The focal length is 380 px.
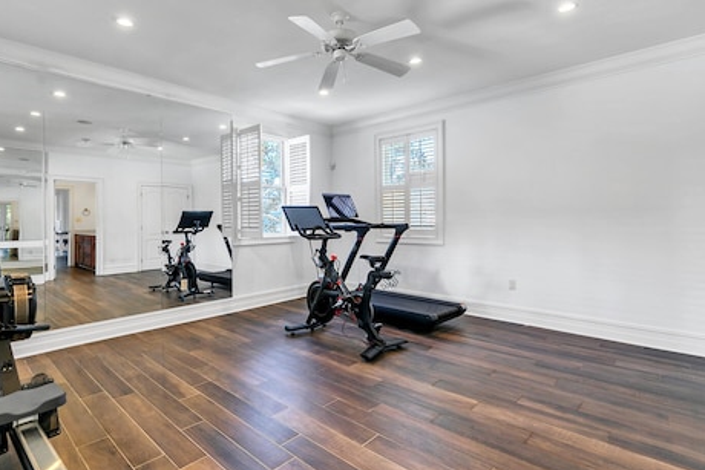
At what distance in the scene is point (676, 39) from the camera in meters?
3.93

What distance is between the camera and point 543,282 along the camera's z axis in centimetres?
478

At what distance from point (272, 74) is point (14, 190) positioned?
116 inches

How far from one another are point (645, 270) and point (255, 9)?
14.5ft

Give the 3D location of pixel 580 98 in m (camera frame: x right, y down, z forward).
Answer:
(2.45, -1.49, 4.55)

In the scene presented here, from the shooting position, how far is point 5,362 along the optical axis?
186 centimetres

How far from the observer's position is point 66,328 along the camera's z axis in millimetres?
3559

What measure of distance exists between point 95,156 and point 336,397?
3.86 m

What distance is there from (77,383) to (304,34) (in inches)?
136

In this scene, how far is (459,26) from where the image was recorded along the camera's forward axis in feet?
11.4

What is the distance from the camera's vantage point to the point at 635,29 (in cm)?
371

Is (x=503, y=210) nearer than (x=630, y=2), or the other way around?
(x=630, y=2)

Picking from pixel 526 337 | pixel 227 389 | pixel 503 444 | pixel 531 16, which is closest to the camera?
pixel 503 444

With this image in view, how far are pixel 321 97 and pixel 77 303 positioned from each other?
3867mm

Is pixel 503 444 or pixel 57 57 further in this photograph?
pixel 57 57

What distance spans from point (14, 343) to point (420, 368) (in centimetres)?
370

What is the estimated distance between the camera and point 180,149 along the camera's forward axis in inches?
191

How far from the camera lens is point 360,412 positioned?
2.57m

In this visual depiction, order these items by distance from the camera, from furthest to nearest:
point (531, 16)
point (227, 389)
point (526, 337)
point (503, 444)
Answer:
point (526, 337)
point (531, 16)
point (227, 389)
point (503, 444)

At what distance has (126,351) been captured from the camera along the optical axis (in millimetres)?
3490

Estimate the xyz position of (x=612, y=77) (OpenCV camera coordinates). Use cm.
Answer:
(266, -164, 436)

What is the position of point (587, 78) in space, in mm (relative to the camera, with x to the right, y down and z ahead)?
(2496, -1685, 4490)

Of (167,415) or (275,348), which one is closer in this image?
(167,415)
